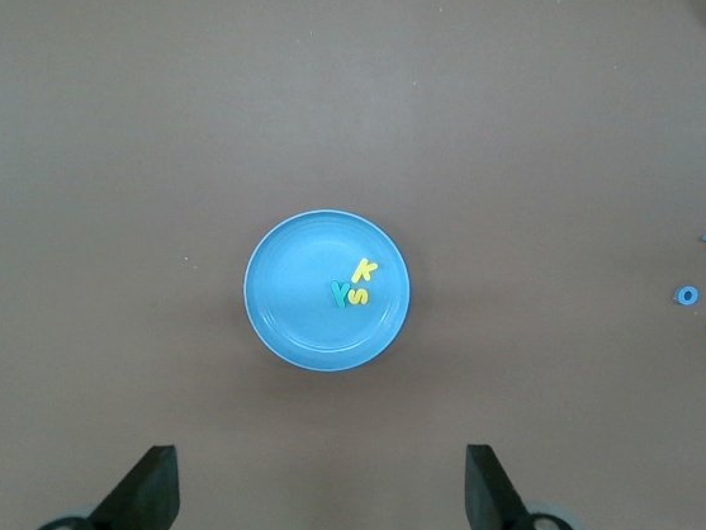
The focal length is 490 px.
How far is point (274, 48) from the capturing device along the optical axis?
0.570m

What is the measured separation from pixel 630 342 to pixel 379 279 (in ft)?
1.106

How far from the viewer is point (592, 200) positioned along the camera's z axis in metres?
0.600

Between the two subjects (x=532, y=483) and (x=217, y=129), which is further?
(x=532, y=483)

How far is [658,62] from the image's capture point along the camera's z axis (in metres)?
0.575

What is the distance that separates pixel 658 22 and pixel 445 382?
1.635 feet

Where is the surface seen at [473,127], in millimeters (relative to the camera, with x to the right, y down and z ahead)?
(143, -164, 585)

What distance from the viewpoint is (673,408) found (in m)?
0.645

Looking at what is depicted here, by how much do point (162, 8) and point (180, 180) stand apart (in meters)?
0.195

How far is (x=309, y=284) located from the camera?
610mm

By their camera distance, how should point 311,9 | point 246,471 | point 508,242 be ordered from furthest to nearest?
point 246,471 → point 508,242 → point 311,9

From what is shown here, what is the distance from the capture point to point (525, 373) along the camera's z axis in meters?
0.635

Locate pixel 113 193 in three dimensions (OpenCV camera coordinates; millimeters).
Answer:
(-291, -87, 594)

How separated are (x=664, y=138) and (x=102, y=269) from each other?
70.7 centimetres

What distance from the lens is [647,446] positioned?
0.653 metres

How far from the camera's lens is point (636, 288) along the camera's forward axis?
61.8cm

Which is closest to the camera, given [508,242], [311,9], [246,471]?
[311,9]

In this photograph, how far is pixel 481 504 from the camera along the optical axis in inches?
5.14

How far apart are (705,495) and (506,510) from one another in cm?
75.8

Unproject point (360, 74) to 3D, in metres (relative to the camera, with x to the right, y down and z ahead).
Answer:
(0.009, -0.223, 0.575)

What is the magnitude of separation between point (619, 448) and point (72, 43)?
85.2 cm

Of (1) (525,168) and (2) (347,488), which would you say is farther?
(2) (347,488)

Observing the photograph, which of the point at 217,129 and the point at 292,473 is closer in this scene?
the point at 217,129
